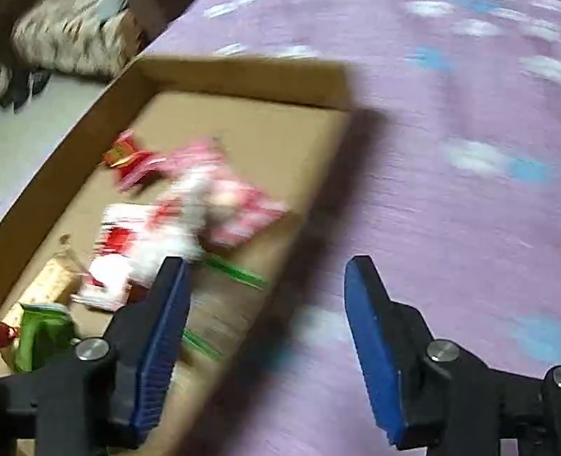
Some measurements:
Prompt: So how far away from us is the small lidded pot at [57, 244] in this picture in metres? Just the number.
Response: Can't see any small lidded pot

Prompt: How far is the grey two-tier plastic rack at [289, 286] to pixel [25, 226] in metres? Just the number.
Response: Can't see any grey two-tier plastic rack

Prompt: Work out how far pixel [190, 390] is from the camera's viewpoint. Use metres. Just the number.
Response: 0.201

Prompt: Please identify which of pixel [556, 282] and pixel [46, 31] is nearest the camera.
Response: pixel [556, 282]

